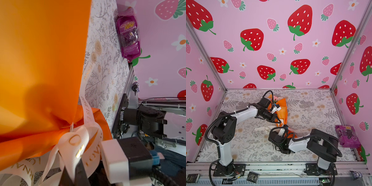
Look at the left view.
- depth from camera for the purple snack bag at pixel 128,35
Answer in meters.
- As far as I can tell, the purple snack bag at pixel 128,35 is 0.438 meters from the camera.
- How far is point 131,38 from me, looking through this camera, in meters?
- As far as I can tell, point 131,38 is 0.445 meters from the camera.
- Of the two, the cream ribbon at pixel 79,145 and point 95,20, which one is farther back?
- From the camera's viewpoint, the farther of the cream ribbon at pixel 79,145 and point 95,20 is point 95,20.
- Check the photo: how much farther is point 166,107 than point 163,15, in meters?
- Measured from the camera, point 166,107 sits behind point 163,15 by 0.238 meters.
